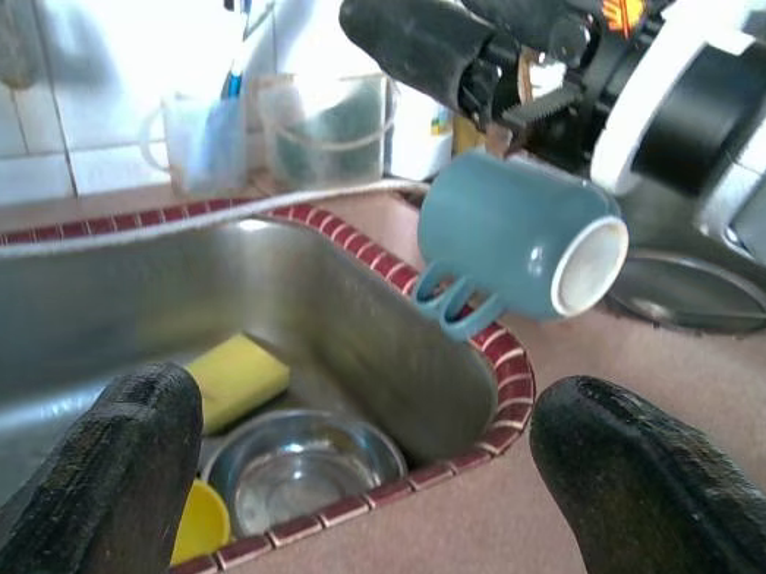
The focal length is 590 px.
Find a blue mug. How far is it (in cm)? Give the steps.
Location: (498, 233)
Opposite edges: (418, 232), (614, 280)
Size in the image = sqrt((614 - 418)^2 + (280 - 232)^2) = 202 px
Actual size: about 11.2 cm
Depth = focal length * actual size / size in the image = 590 * 11.2 / 202 = 32.7 cm
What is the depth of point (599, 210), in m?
0.295
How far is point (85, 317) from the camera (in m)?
0.468
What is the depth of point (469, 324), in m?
0.326
